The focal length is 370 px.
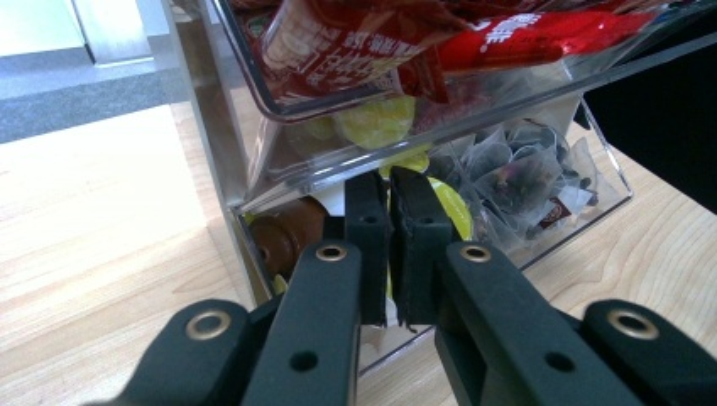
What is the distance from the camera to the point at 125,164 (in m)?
0.322

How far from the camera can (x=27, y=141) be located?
1.063 feet

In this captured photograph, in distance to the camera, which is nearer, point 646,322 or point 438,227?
point 646,322

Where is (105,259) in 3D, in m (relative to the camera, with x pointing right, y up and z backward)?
(-0.182, -0.041, -0.263)

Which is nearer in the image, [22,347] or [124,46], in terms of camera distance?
[22,347]

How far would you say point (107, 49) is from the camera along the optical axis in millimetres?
1582

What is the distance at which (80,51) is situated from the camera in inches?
61.58

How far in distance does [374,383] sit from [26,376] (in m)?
0.204

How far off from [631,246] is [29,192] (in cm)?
51.9

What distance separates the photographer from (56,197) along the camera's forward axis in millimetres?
291

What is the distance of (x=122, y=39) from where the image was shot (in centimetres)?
159.4

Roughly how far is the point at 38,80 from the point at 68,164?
5.061 feet

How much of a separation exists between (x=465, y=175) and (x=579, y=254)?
154 millimetres

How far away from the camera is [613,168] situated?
0.882 feet

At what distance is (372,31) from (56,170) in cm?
36.4

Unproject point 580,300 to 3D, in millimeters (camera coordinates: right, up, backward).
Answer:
(178, -78, -292)

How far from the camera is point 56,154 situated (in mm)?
320

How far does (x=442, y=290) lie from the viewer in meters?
0.081

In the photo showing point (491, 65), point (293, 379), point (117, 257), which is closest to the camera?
point (293, 379)

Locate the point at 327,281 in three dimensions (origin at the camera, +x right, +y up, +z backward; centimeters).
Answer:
(-0.6, -1.5, -6.9)

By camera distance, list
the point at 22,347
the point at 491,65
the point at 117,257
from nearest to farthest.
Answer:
the point at 491,65 < the point at 22,347 < the point at 117,257

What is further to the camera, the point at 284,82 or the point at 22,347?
the point at 22,347

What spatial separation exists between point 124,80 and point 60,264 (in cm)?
154.3
